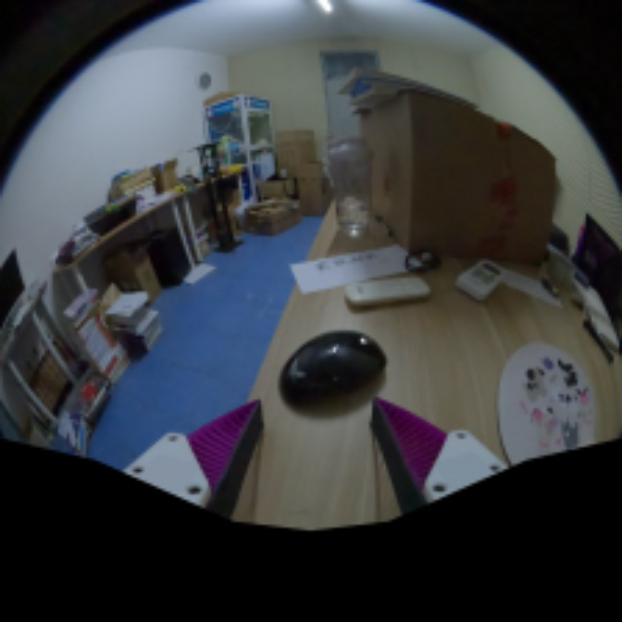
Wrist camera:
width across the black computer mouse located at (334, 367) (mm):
61
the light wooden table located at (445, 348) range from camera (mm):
246
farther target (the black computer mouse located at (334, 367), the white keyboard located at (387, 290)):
white keyboard
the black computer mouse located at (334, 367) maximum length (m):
0.093
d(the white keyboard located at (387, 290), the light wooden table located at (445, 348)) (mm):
114
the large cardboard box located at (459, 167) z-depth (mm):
301
